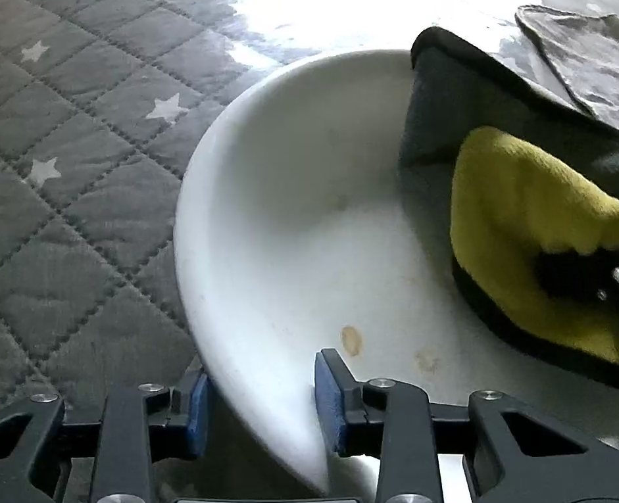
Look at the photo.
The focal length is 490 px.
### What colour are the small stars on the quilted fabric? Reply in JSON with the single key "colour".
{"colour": "white"}

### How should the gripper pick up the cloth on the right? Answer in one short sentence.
Pinch a loose fold or edge of the cloth and lift it slowly so it doesn't snag.

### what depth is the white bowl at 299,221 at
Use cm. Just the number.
18.2

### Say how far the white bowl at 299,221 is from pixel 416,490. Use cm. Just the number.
12.8

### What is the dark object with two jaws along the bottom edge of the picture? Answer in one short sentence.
It is the robot's gripper.

